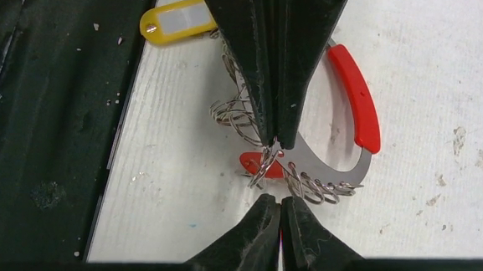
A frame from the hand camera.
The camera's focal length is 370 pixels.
fingertips to the right of the red plastic segment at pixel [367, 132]? Reply YES or NO. Answer: NO.
Which side should the gripper move toward to increase its distance from the yellow key? Answer: right
If the robot picked up the red plastic segment, which way would it have to carry it in the image to reach the yellow key, down or up? Answer: up
